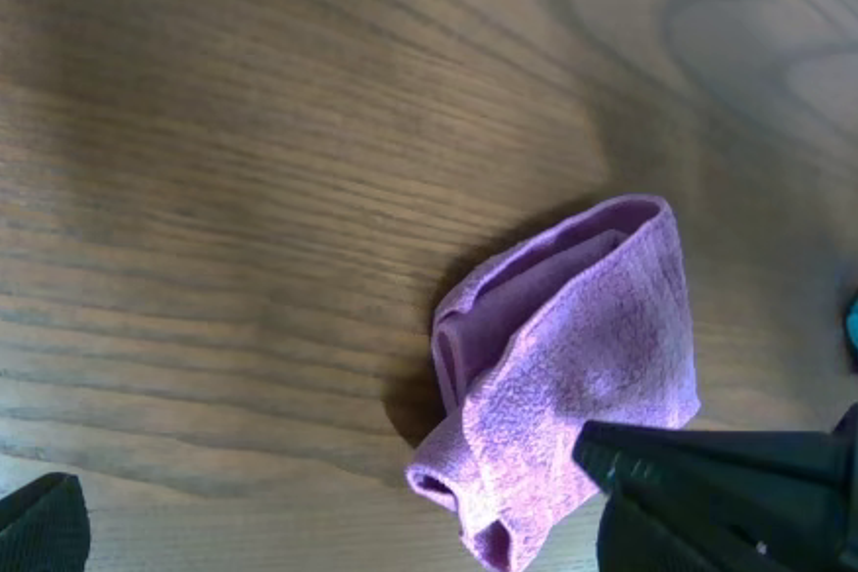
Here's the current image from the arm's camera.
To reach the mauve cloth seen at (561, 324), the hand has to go right.
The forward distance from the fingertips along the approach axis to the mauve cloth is 15.7 cm.
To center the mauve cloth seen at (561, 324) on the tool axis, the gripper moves 9.2 cm right and 5.8 cm down.
